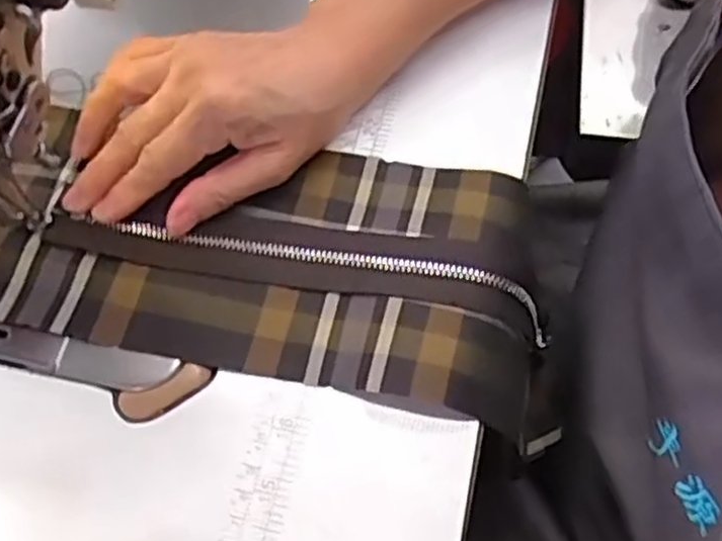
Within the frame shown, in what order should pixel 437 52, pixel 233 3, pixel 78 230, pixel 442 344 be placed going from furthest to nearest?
pixel 233 3 > pixel 437 52 > pixel 78 230 > pixel 442 344

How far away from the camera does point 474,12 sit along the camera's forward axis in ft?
1.273

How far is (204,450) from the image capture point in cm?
30.1

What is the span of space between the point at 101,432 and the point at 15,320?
6.6 cm

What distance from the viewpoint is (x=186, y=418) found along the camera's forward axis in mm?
308

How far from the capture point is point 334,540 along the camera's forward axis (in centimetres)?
28.3

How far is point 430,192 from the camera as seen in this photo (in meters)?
0.351

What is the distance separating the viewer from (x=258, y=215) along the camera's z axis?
34.7cm

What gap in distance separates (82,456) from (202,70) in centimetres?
16.7

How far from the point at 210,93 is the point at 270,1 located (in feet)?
0.745

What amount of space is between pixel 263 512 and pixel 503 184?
17.8 cm

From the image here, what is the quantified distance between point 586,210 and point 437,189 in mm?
207

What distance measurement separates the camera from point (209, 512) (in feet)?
0.953

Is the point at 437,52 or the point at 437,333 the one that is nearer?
the point at 437,333

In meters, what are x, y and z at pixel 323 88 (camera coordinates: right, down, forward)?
(-0.017, -0.081, 0.342)

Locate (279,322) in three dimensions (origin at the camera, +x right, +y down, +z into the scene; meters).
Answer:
(-0.035, 0.022, 0.326)

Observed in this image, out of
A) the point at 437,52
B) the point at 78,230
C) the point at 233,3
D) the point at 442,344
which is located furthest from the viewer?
the point at 233,3

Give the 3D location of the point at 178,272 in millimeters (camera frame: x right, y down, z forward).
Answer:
(-81, 1, 335)

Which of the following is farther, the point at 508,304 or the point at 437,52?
the point at 437,52

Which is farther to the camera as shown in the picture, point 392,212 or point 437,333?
point 392,212

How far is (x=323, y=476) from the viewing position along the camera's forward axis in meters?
0.295

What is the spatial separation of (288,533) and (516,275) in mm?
145

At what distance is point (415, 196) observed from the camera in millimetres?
351
